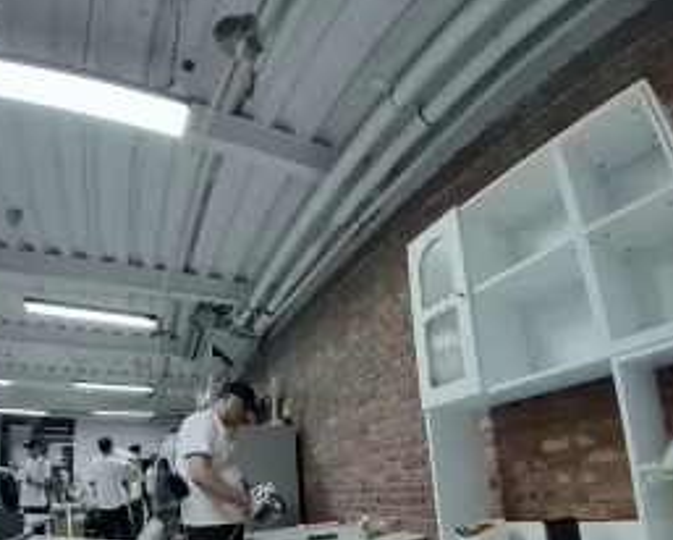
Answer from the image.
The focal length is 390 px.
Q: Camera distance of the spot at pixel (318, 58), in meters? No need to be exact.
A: Approx. 1.92 m.
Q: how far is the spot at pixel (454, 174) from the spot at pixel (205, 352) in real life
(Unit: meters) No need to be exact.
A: Approx. 3.43 m.
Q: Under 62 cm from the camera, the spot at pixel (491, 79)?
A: No.
